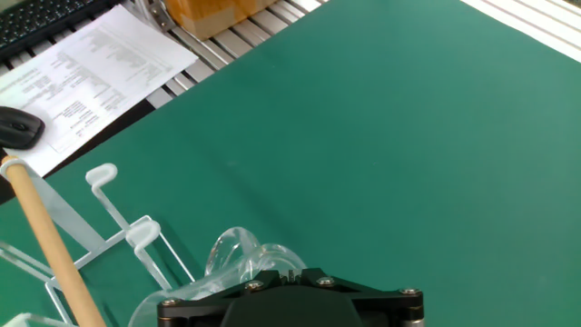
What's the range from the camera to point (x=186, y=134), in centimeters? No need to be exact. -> The camera is 59 centimeters from point (x=186, y=134).
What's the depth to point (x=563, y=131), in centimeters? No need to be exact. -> 56 centimeters.
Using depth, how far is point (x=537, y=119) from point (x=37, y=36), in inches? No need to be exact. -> Straight line: 32 inches.
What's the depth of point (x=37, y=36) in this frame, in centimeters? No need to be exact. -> Close to 71 centimeters.
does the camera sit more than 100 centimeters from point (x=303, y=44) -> No.
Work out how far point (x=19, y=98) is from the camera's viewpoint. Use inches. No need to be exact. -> Approximately 25 inches.
